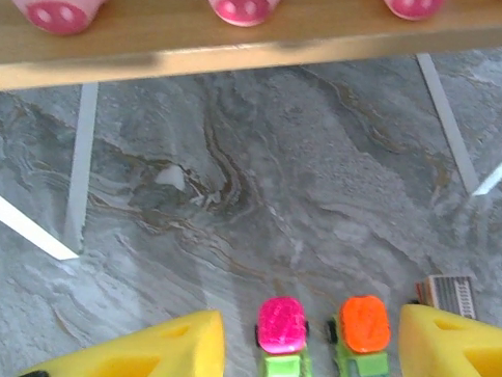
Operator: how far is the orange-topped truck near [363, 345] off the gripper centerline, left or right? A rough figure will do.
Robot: 3 cm right, roughly.
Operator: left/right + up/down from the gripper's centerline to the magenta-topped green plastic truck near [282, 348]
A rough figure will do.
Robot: Just 1 cm left and 10 cm down.
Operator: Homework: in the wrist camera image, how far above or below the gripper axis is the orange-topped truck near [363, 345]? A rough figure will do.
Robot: Go 10 cm down.
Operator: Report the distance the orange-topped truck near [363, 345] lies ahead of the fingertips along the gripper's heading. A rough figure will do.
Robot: Looks like 9 cm.
